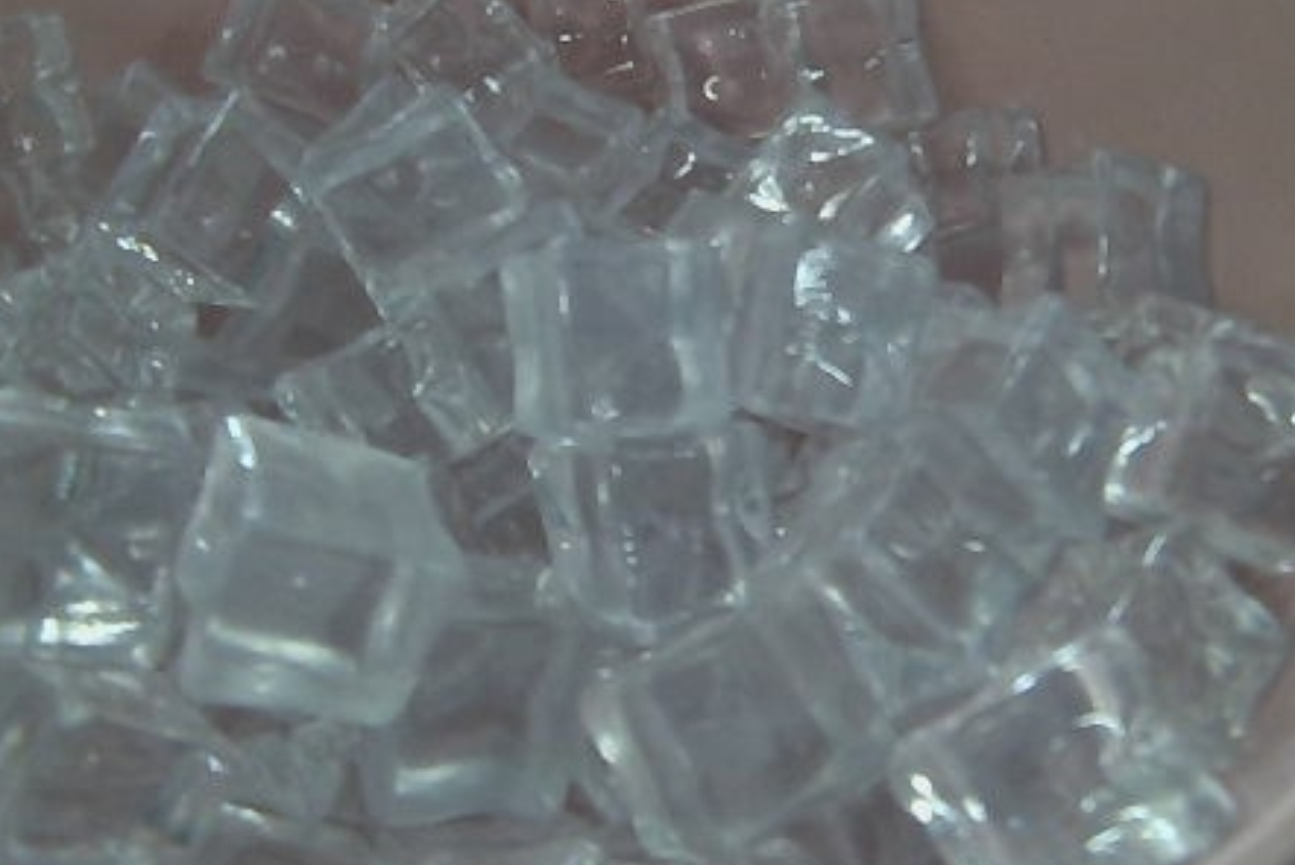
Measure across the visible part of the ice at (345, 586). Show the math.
True size ≈ 2.5 cm
Opposite edges: (184, 550), (444, 608)
Size in pixels = sqrt((444 - 184)^2 + (608 - 550)^2) = 266 px
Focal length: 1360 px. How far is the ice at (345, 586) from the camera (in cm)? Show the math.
Distance = focal length * true size / size in pixels = 1360 * 2.5 / 266 = 12.8 cm
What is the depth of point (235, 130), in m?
0.18
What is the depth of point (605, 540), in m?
0.15
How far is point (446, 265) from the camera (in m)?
0.18
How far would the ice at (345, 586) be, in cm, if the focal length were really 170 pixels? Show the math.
Distance = focal length * true size / size in pixels = 170 * 2.5 / 266 = 1.6 cm
